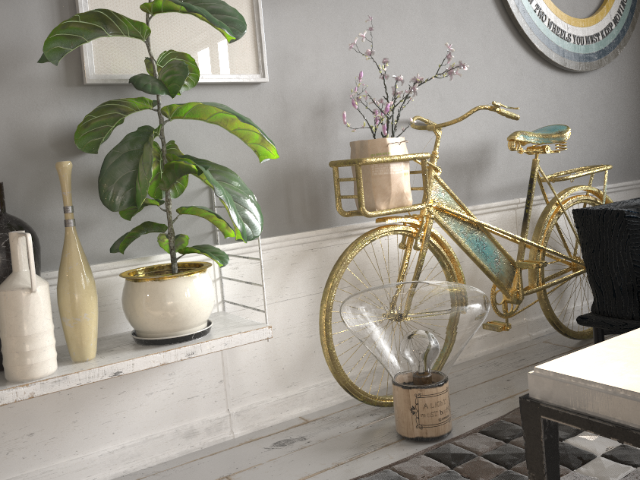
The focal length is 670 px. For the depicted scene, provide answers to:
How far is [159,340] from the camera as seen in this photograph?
5.64 feet

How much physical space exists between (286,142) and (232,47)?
354 mm

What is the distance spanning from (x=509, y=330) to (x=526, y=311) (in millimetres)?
138

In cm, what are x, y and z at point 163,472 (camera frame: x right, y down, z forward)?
(-43, 64, 191)

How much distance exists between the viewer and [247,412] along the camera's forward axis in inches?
84.5

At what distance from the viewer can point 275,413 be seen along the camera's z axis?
7.24 feet

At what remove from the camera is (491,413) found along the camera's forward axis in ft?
7.01

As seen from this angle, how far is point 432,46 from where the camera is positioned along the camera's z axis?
8.36 ft

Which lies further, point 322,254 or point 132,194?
point 322,254

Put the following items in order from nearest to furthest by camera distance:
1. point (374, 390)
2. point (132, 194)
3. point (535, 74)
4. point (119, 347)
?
point (132, 194)
point (119, 347)
point (374, 390)
point (535, 74)

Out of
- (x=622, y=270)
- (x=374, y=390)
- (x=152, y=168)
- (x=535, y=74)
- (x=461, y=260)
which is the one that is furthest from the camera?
(x=535, y=74)

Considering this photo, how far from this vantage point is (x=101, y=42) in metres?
1.82

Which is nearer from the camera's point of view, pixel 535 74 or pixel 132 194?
pixel 132 194

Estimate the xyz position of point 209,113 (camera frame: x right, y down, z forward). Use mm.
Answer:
(-292, -335, 1756)

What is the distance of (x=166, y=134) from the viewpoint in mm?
1967

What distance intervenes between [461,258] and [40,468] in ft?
5.40

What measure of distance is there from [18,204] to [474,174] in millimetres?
1711

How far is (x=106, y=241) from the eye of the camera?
188 centimetres

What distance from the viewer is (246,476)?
1850 mm

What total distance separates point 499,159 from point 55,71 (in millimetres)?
1777

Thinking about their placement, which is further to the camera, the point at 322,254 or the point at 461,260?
the point at 461,260

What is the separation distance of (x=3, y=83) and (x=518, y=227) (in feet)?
6.73

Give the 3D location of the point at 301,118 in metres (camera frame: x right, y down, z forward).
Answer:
(-0.06, -0.41, 2.23)
